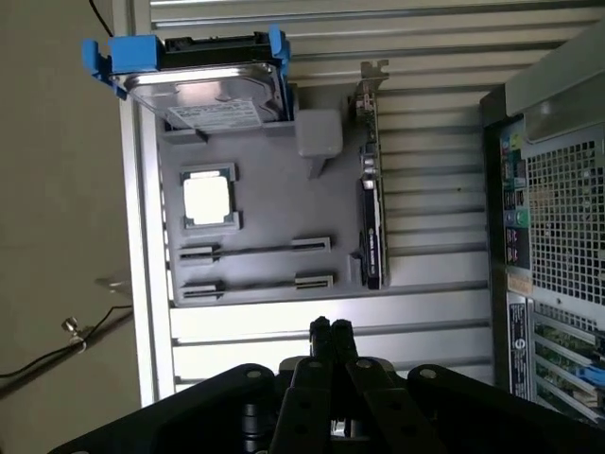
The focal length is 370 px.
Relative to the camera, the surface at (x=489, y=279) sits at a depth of 0.363 m.
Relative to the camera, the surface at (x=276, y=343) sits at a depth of 0.376 m.
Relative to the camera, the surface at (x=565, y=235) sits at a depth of 0.279 m.
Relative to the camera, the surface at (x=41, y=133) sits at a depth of 1.226 m.
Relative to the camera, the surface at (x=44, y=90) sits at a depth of 1.222 m.
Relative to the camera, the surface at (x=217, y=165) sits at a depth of 0.353 m.
